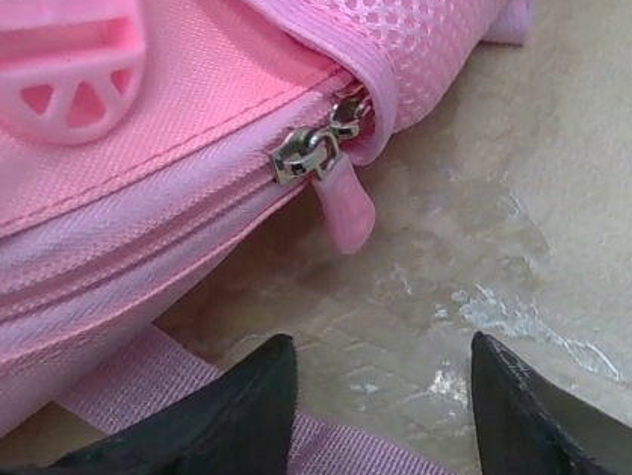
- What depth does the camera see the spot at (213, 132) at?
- About 11.5 cm.
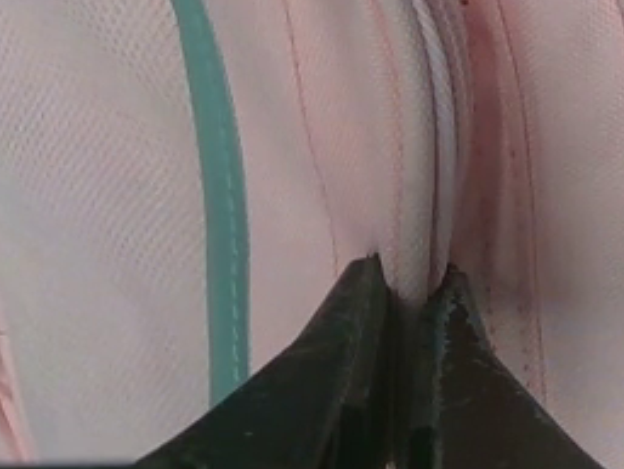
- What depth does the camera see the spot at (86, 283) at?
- About 17.9 cm.
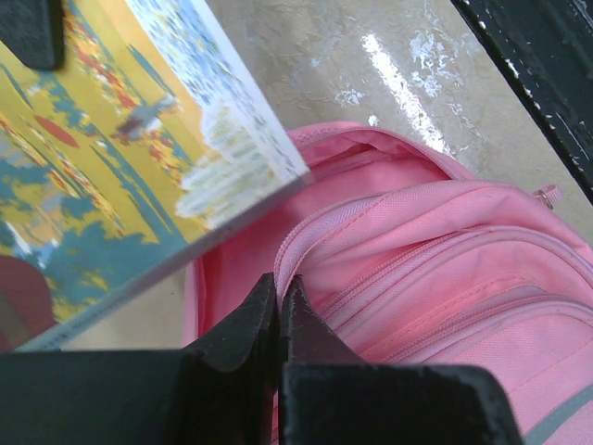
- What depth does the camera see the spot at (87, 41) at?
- About 14.1 cm.
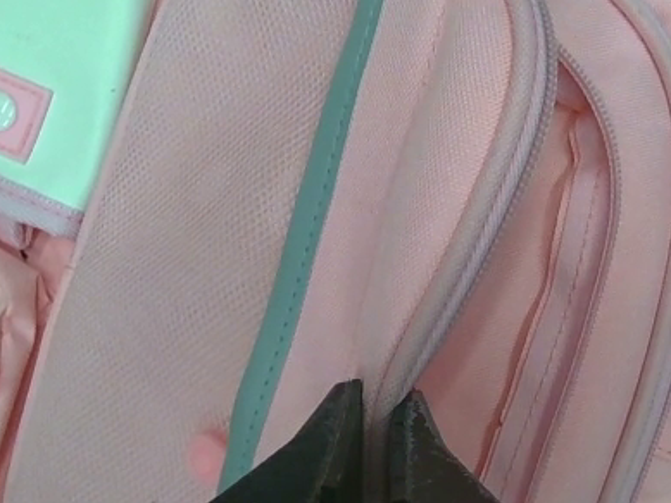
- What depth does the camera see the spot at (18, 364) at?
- About 22.9 cm.
